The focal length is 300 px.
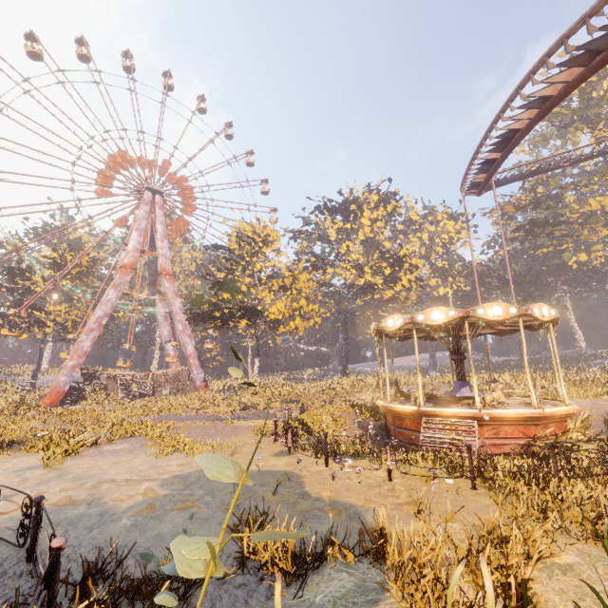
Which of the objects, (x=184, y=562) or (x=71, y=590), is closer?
(x=184, y=562)

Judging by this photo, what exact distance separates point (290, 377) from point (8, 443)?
68633 millimetres

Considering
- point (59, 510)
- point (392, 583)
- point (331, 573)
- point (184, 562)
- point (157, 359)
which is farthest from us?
point (157, 359)

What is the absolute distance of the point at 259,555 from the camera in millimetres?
4914

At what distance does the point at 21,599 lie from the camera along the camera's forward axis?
13.4ft

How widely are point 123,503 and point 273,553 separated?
4.52 meters

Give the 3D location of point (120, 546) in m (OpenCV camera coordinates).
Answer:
(-3.21, 4.24, 5.31)

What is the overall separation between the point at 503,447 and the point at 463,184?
64.1ft

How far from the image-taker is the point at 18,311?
3072cm

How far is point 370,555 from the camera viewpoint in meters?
4.84

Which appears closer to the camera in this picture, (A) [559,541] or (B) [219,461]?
(B) [219,461]

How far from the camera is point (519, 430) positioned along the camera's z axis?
1055cm

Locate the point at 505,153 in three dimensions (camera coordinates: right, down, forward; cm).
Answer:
(1042, -777, 1570)

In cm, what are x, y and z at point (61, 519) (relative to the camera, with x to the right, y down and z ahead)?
(-512, 454, 641)

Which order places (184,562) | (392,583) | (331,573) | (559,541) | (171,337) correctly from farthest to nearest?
(171,337), (559,541), (331,573), (392,583), (184,562)

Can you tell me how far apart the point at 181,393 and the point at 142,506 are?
34.4 m

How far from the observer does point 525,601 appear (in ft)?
10.8

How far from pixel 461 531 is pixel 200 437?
38.2 ft

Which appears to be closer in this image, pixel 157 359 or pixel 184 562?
pixel 184 562

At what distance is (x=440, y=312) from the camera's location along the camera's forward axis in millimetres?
11656

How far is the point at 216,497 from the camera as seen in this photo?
7.29 meters

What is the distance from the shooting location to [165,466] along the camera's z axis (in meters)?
9.69

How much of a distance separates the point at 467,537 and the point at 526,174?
117ft
